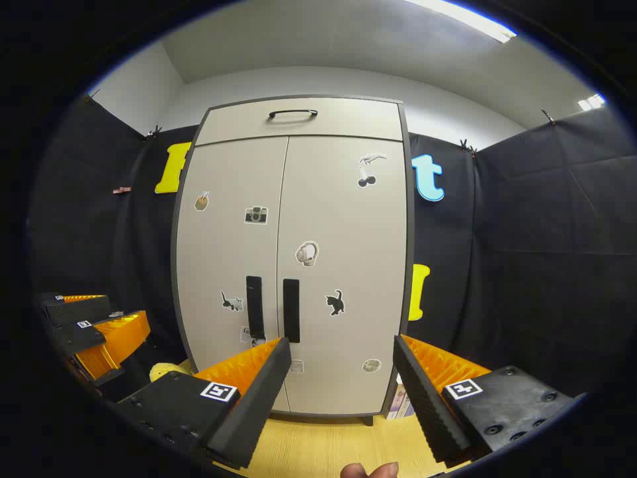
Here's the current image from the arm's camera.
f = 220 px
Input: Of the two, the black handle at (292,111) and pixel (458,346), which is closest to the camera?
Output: black handle at (292,111)
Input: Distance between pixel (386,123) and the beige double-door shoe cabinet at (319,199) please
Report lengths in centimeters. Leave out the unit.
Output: 29
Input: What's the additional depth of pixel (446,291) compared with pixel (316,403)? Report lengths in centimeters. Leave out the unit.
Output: 54
